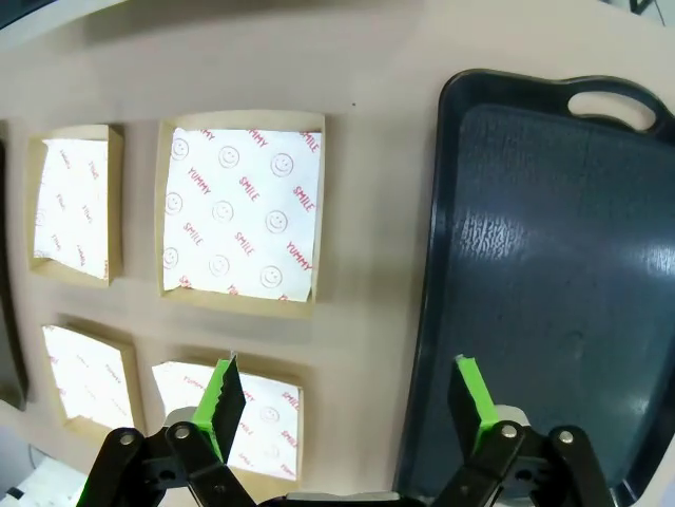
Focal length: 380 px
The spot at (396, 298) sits 29.1 cm from the camera.
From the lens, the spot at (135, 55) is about 28.4 cm away.
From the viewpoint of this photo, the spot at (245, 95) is 27.8 cm away.
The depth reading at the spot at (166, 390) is 30.3 cm.
